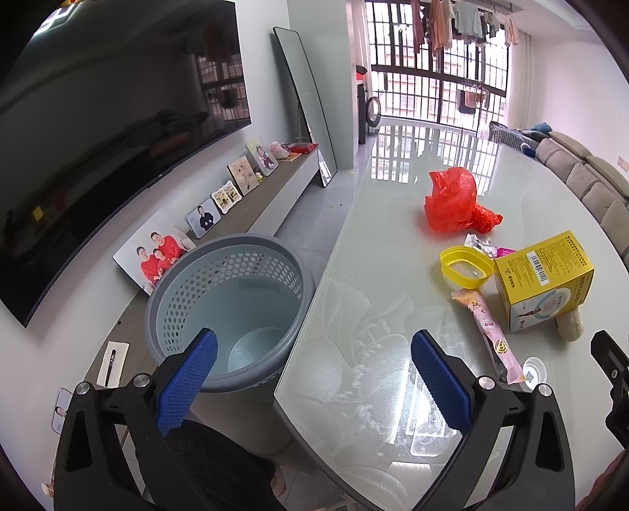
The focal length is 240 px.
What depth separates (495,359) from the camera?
0.172m

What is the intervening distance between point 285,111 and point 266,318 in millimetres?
1840

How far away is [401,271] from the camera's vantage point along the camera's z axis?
293 millimetres

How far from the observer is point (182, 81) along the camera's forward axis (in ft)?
2.138

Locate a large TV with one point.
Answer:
(98, 117)

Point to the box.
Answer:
(544, 275)

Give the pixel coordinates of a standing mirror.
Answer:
(302, 102)

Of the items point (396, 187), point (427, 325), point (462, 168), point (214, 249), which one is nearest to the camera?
point (427, 325)

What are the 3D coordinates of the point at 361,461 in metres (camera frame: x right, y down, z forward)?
(0.038, 0.161, 0.144)

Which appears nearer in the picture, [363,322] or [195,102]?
[363,322]

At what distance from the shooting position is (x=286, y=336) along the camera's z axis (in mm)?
259

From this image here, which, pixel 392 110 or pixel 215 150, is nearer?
pixel 215 150

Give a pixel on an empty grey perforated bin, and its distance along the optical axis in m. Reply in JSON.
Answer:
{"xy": [228, 298], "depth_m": 0.466}

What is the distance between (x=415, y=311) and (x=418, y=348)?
159mm

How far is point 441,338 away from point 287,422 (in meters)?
0.173

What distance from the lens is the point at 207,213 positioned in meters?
1.008

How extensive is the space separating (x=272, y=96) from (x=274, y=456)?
1.980 metres

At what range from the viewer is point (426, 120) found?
3093mm

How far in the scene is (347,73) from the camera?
65.01 inches

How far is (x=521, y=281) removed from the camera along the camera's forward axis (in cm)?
17.7

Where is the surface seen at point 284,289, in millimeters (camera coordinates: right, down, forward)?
(-57, 49, 445)
